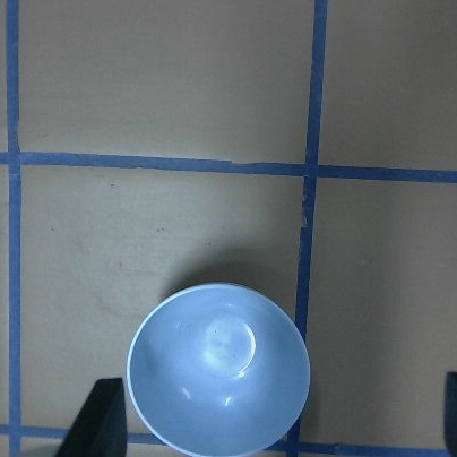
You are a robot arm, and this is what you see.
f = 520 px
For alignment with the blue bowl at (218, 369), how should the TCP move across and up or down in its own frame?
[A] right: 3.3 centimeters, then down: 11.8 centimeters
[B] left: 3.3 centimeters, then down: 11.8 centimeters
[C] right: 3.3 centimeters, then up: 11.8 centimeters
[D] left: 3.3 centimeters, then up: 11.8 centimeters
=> [B] left: 3.3 centimeters, then down: 11.8 centimeters
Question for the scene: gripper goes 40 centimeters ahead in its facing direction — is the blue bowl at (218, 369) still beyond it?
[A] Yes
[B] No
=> [B] No
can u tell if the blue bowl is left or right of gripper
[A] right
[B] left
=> [B] left
